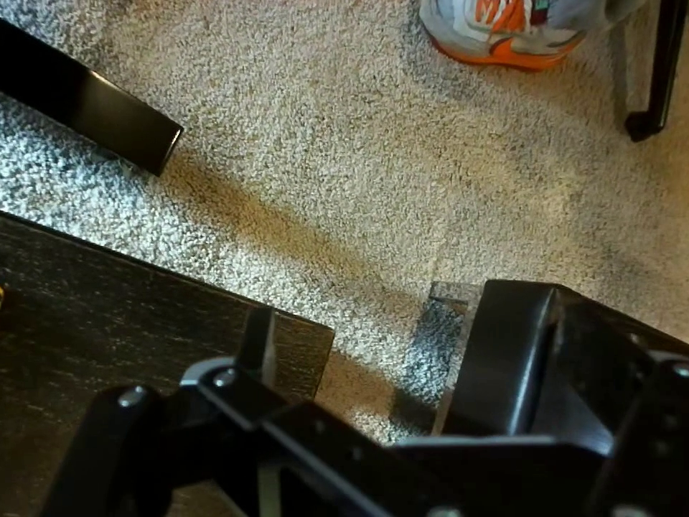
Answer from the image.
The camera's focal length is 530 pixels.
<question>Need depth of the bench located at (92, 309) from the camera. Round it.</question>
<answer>About 34 centimeters from the camera.</answer>
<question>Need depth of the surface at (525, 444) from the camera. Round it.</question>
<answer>About 10 centimeters from the camera.</answer>
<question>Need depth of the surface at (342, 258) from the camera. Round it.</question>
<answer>About 87 centimeters from the camera.</answer>
